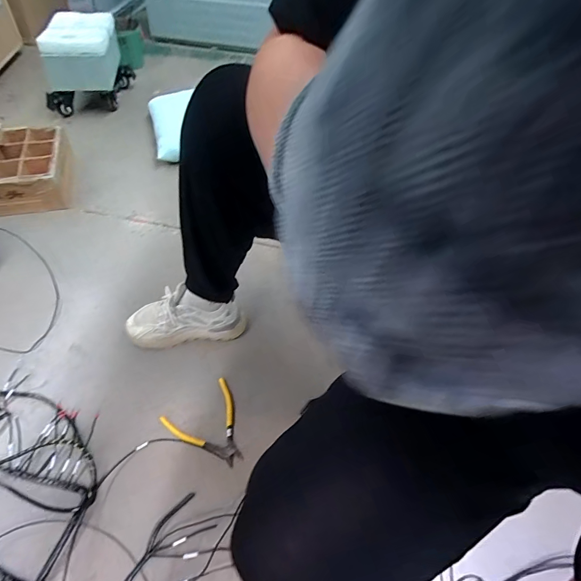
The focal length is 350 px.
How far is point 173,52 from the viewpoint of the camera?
66.88 inches

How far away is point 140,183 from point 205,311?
55.9cm

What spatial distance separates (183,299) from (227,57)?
1.519 metres

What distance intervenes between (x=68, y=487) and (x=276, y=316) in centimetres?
48.2

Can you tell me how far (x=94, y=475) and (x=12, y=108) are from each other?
4.439 feet

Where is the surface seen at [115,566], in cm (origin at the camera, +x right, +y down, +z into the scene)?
(-26.2, 41.4, 45.1)

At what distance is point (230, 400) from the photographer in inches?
25.66

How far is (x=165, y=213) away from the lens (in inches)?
39.04

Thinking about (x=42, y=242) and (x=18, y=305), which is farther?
(x=42, y=242)

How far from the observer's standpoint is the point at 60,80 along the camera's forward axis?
120.8 cm

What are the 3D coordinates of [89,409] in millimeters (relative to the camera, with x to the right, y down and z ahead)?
(-381, 225, 590)

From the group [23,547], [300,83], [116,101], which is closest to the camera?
[300,83]

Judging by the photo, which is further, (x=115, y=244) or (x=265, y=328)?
(x=115, y=244)

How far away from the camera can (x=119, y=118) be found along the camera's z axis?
4.047 feet

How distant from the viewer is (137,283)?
817 millimetres

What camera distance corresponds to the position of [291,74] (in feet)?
0.875

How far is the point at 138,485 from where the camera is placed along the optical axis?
530 mm

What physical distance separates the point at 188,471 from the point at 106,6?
2.515 meters

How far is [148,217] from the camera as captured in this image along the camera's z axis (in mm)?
956

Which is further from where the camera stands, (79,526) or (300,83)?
(79,526)

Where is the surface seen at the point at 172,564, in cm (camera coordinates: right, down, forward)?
(-17.9, 41.5, 46.9)

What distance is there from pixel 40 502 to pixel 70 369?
0.244m

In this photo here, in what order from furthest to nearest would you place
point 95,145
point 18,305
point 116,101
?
1. point 116,101
2. point 95,145
3. point 18,305
